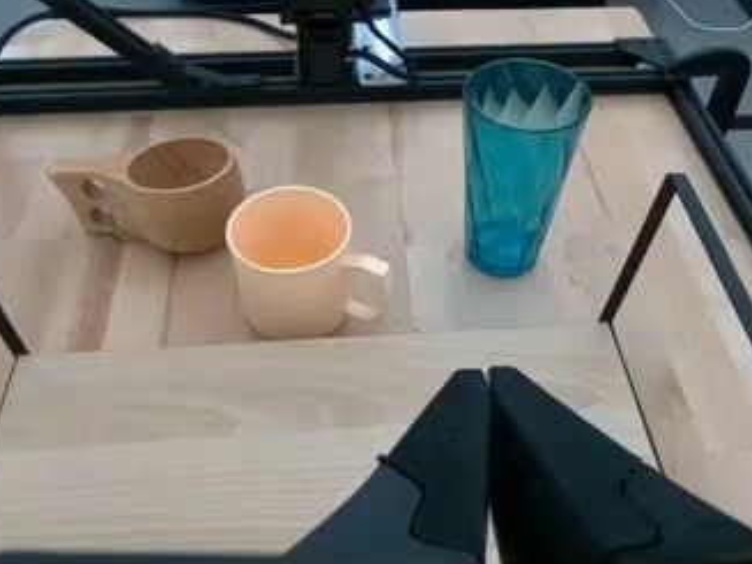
1. Using only one horizontal arrow key, which one, right or left, walks a crosshair from the pale handle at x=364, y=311 onto the tan mug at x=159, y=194?
Left.
2. If a hook dragged the tan mug horizontally until it lined up with the picture's centre, would it move left or right?
Right.
3. If the photo were rotated 180 degrees, which side would the blue cup end up on, left or right?
Left.
4. If crop_x is updated from the blue cup's center x to the pale handle's center x, does the crop move toward the left or right?
Left.
5. Cutting away the image from the bottom up, is the tan mug gone before the blue cup?
Yes.
